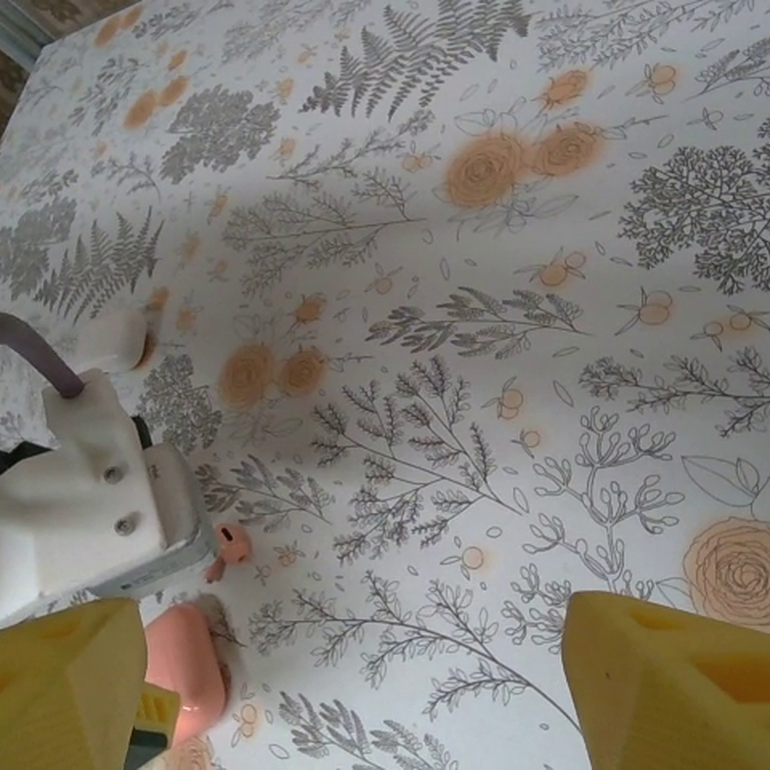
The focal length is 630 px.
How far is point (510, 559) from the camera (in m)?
0.249
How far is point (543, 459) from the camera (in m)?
0.256
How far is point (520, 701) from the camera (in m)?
0.230
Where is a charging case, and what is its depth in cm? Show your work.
Location: (185, 672)
Edges: (163, 613), (206, 729)
Size in pixels = sqrt((206 - 163)^2 + (729 - 613)^2) = 124 px
True size ≈ 5.7 cm
Distance from the camera = focal length * true size / size in pixels = 630 * 5.7 / 124 = 29.0 cm
